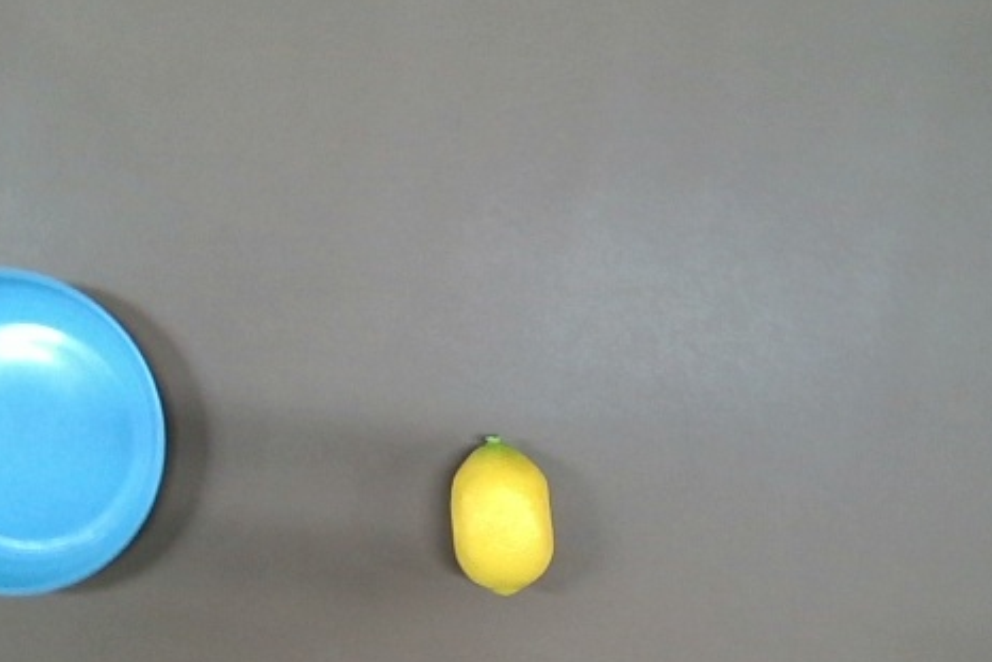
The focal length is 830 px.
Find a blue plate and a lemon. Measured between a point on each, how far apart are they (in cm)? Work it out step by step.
Blue plate: pixel (1, 403), depth ≈ 51.1 cm
Lemon: pixel (499, 503), depth ≈ 45.7 cm
Offset in the image plane ≈ 31.7 cm
Depth offset = 51.1 - 45.7 = 5.4 cm
Distance = √(offset in the image plane² + depth offset²) = √(31.7² + 5.4²) = 32.2 cm
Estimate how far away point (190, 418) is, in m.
0.519
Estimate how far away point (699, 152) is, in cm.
49.9
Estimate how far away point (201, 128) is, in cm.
50.4
